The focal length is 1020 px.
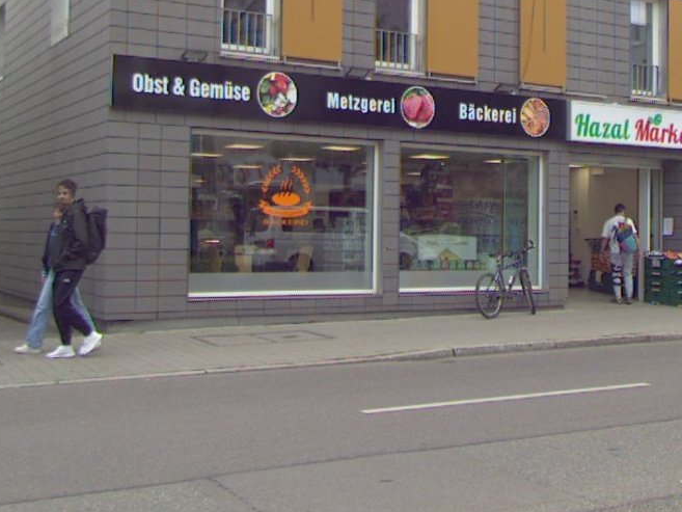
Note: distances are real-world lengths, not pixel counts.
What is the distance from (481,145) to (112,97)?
5.98m

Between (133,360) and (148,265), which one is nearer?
(133,360)

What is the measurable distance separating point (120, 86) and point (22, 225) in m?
5.38

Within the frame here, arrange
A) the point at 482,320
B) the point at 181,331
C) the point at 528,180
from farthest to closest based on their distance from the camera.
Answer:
the point at 528,180 > the point at 482,320 > the point at 181,331

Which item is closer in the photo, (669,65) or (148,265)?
(148,265)

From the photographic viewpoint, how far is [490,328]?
1302cm

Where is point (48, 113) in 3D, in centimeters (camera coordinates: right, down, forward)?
(-448, -211, 1594)

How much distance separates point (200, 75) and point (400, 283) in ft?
14.3

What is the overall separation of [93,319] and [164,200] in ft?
8.85

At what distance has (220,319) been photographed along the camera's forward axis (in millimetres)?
14193

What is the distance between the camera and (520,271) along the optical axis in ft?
52.6

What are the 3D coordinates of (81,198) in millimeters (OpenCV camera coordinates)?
(-2858, -617, 11531)

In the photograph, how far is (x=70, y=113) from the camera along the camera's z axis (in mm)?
14721

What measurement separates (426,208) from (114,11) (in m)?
8.76

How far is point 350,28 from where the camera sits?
48.9 feet

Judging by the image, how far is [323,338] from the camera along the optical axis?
12.4m

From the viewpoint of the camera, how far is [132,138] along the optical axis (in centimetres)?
1347

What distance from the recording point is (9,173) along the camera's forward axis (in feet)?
60.4

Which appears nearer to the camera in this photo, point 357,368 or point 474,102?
point 357,368

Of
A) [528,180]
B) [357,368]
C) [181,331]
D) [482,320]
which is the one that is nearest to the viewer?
[357,368]

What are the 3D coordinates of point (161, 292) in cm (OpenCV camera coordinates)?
(-235, 45, 1373)

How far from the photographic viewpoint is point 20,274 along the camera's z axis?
57.6 ft

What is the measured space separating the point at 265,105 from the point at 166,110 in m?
1.41
